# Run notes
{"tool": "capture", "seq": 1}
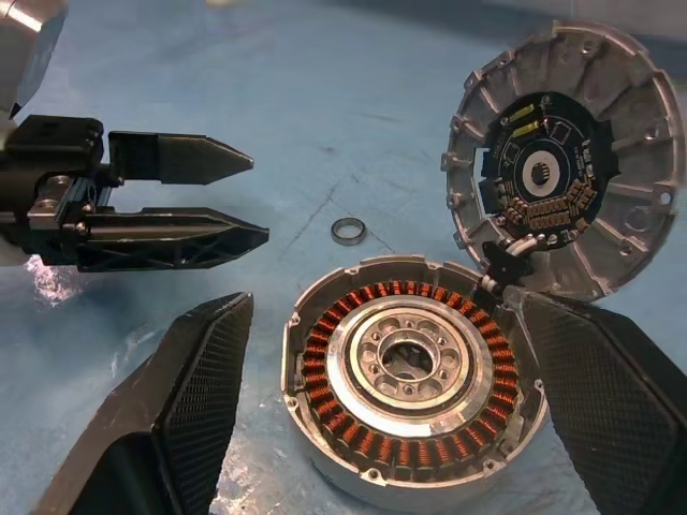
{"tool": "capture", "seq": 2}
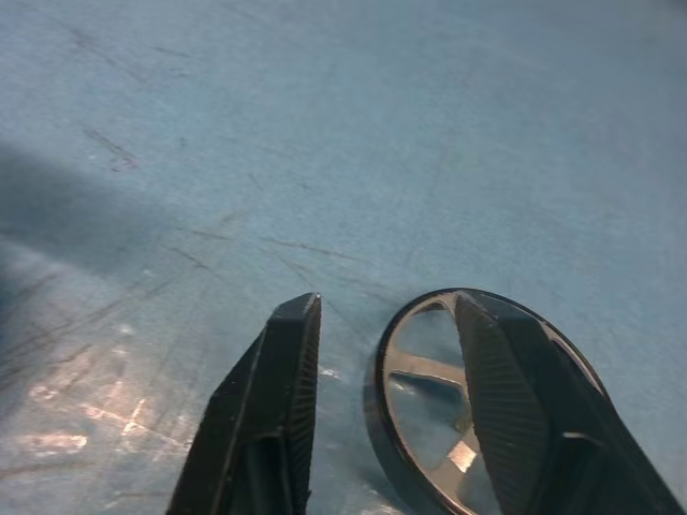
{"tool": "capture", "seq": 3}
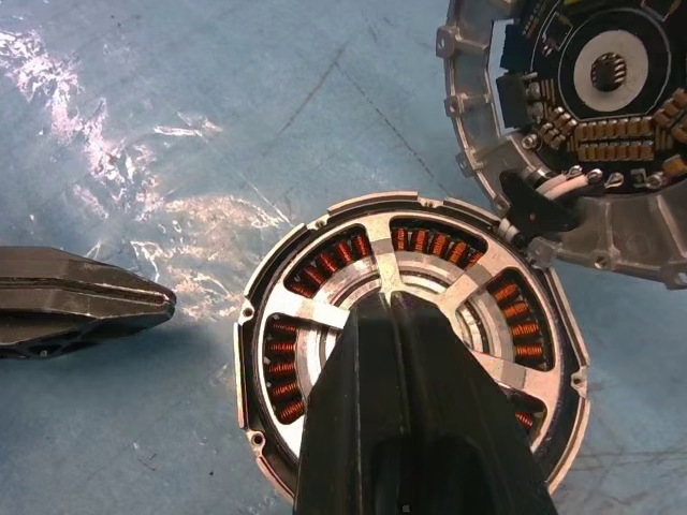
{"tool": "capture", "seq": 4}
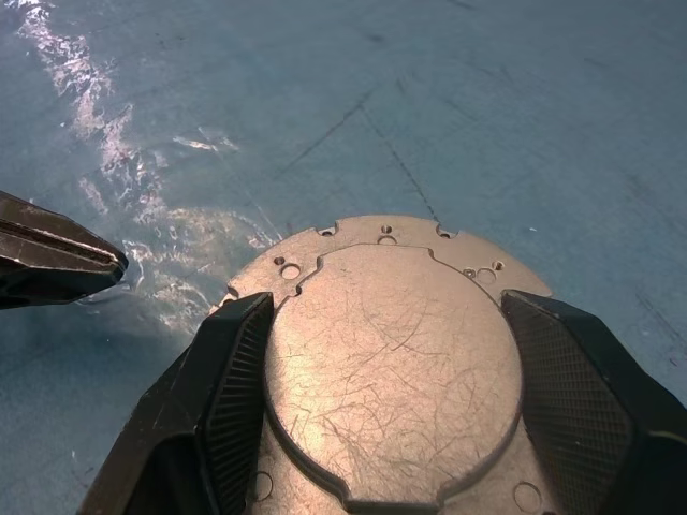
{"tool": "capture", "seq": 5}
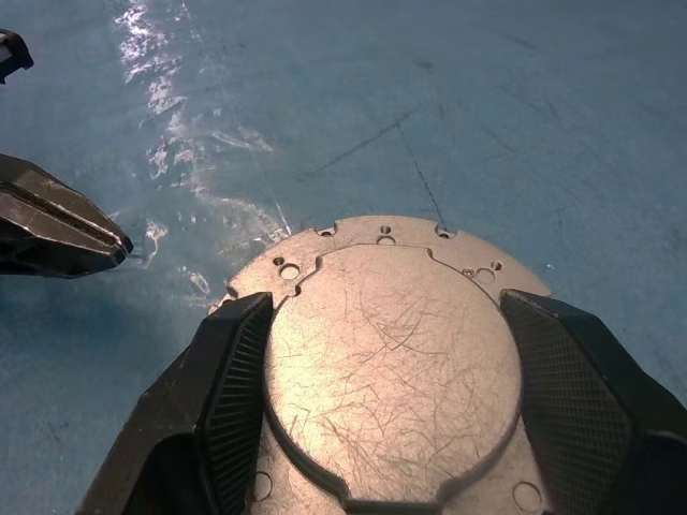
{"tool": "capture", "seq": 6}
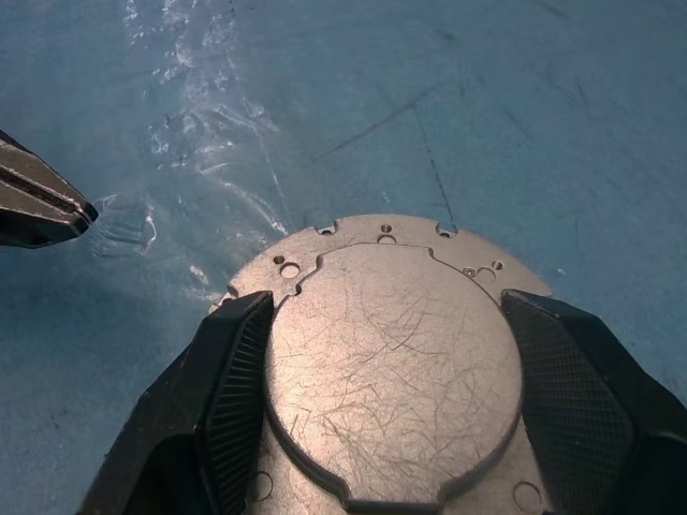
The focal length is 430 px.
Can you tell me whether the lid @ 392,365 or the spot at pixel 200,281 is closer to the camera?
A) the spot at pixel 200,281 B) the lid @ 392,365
B)
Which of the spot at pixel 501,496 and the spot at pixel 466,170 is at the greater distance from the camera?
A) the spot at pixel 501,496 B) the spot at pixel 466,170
B)
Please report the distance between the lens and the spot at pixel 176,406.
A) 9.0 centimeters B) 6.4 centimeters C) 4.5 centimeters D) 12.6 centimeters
B)
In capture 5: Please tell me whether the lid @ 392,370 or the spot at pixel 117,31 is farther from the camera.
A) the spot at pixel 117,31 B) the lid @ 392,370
A)
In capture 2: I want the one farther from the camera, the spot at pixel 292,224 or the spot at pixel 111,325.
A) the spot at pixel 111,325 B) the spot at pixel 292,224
B)
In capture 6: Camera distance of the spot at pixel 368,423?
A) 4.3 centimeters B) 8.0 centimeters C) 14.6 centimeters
B)
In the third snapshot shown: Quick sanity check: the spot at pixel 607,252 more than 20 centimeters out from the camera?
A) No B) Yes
A)
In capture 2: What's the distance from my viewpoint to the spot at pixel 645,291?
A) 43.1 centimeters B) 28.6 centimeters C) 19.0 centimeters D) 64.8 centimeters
C)
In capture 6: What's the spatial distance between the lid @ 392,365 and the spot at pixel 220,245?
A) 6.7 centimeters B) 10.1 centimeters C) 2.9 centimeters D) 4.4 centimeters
B)
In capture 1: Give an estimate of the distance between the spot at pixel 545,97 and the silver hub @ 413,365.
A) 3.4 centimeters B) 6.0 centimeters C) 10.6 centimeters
C)
